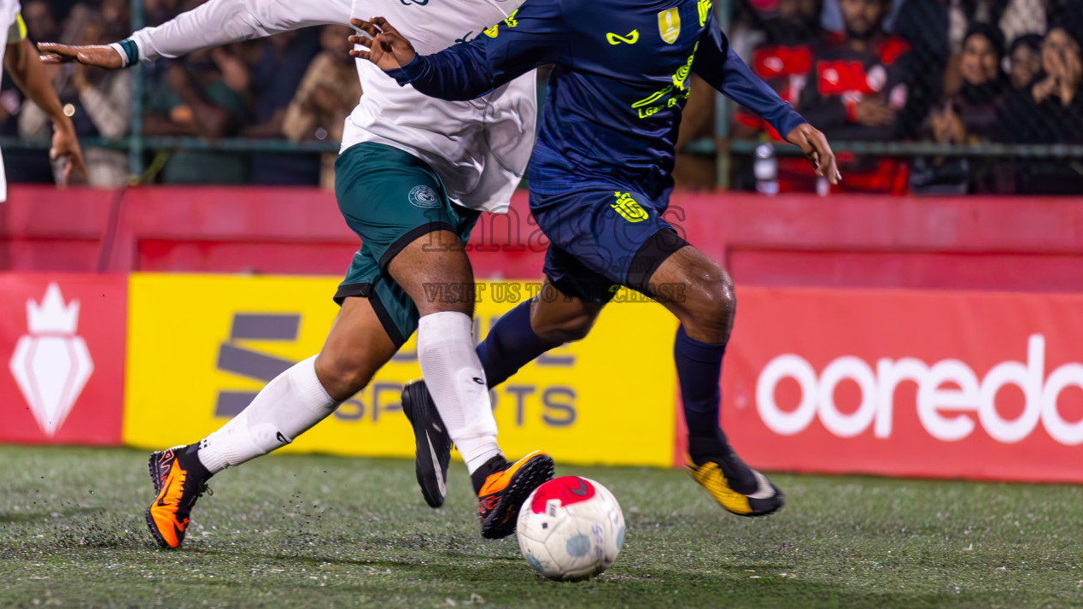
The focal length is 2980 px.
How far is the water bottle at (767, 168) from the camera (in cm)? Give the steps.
Opposite edges: (763, 141), (767, 195)
Actual size ≈ 24.9 cm
Size in the image = √((767 − 763)² + (195 − 141)²) = 54 px
Distance from the camera = focal length × actual size / size in the image = 2980 × 24.9 / 54 = 1374.1 cm
